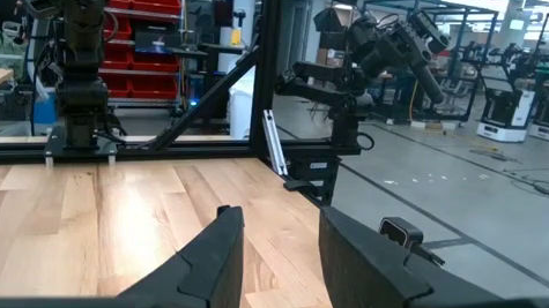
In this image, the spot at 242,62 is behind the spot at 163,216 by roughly 0.24m.
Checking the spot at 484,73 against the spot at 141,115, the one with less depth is the spot at 141,115.
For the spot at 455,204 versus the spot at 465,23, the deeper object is the spot at 465,23.
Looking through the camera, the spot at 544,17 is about 4.90m away.
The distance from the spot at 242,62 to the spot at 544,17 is 5.59m.
